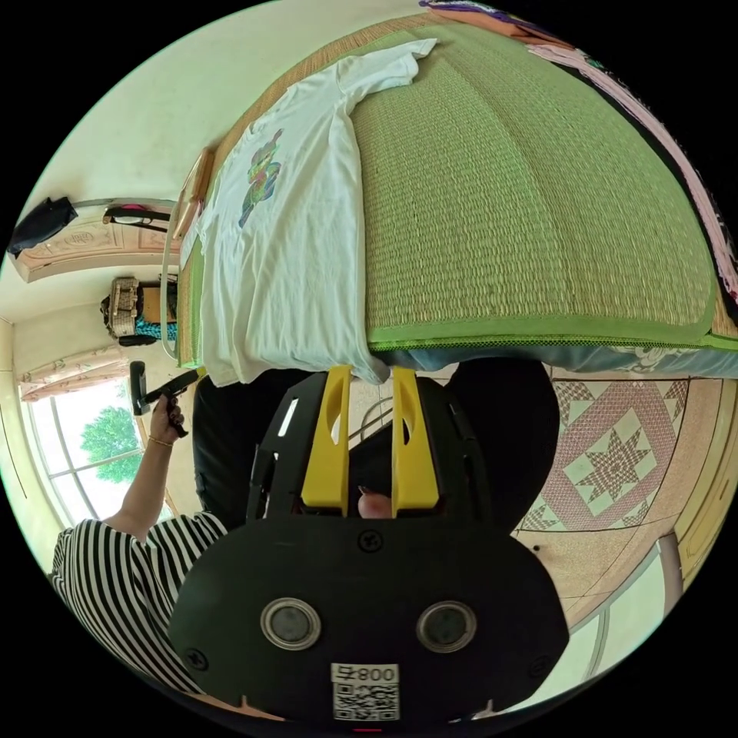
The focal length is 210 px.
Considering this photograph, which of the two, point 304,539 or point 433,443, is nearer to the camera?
point 304,539

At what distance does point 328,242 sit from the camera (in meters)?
0.217

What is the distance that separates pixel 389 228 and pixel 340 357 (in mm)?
138

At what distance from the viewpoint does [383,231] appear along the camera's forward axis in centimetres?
18.1

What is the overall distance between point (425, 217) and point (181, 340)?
3.741 feet

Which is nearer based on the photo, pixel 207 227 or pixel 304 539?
pixel 304 539

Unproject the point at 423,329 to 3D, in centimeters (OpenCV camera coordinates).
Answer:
(4.2, -3.6, 17.0)

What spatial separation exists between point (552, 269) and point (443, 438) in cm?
14.0

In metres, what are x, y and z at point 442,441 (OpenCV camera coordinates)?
(0.026, 0.025, 0.076)

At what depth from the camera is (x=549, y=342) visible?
0.117m

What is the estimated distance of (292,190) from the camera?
24.9 cm

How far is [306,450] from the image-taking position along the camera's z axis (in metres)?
0.072

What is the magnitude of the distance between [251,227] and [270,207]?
71 mm

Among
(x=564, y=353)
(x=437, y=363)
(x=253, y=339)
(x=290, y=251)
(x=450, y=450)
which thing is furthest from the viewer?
(x=253, y=339)

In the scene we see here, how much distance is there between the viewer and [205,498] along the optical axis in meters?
0.348

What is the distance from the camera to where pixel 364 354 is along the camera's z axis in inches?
7.99

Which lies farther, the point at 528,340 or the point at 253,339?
the point at 253,339

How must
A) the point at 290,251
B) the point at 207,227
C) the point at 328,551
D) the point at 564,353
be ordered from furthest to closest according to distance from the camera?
1. the point at 207,227
2. the point at 290,251
3. the point at 564,353
4. the point at 328,551

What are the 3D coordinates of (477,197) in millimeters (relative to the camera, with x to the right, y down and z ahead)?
(86, -143, 128)

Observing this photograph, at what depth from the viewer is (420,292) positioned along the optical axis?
0.168 meters

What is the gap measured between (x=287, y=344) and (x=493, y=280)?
248 mm

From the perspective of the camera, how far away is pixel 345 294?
0.208m

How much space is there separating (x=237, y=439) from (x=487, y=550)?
0.541m
